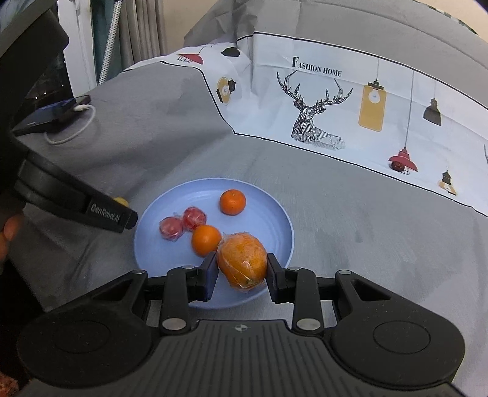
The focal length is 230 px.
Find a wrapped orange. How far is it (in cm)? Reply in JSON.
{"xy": [242, 264], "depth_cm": 12.2}
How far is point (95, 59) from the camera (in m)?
0.631
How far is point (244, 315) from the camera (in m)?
0.228
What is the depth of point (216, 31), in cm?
59.5
